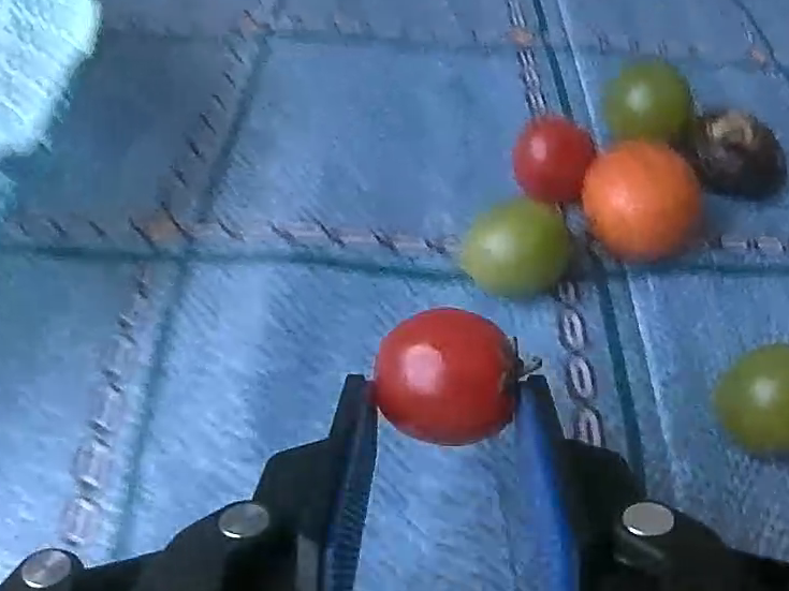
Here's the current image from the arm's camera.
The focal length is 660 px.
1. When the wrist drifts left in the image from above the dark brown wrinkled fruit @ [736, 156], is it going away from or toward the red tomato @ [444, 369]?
Toward
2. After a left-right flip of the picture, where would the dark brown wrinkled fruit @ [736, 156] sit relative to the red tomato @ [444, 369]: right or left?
Left
